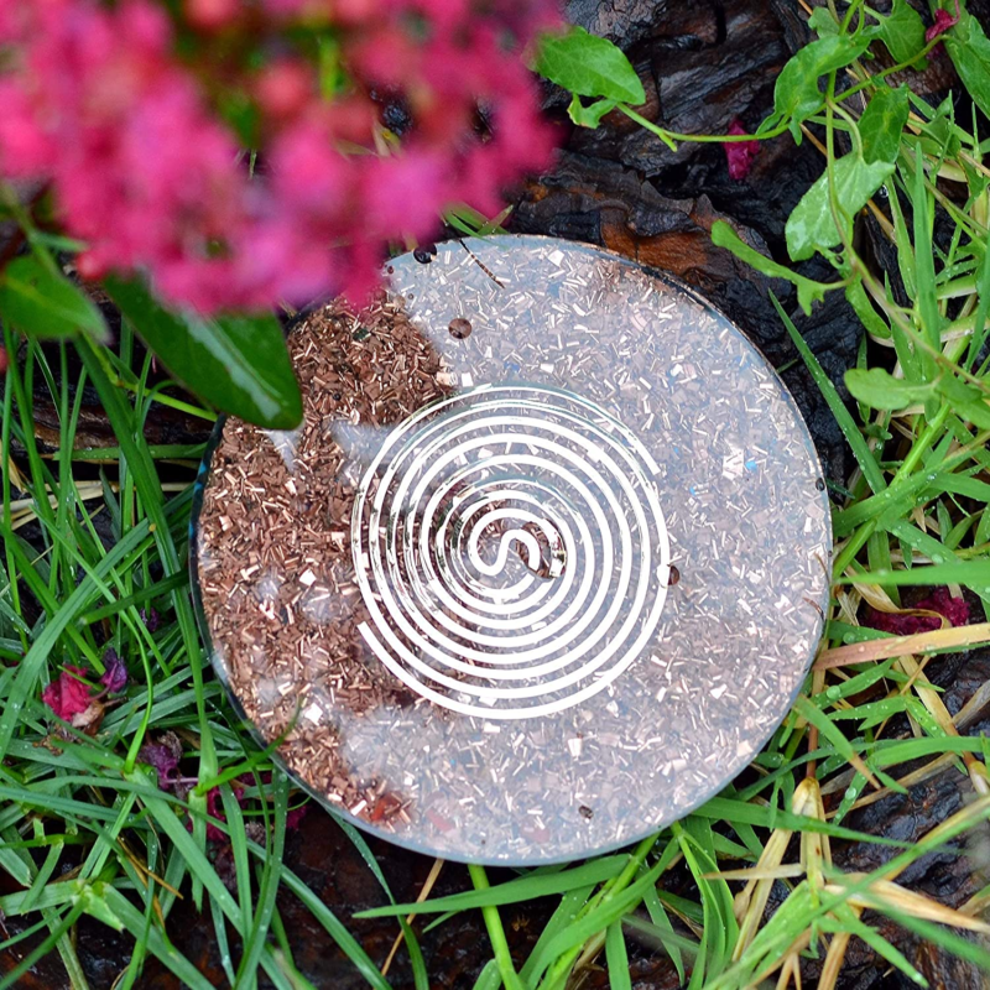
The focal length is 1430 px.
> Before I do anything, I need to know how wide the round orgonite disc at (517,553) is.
around 0.10 meters
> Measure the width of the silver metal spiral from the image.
around 0.05 meters
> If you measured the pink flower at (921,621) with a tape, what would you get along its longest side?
around 0.02 meters
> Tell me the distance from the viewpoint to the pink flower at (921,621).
around 0.25 meters
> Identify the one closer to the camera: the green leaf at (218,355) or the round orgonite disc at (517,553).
the green leaf
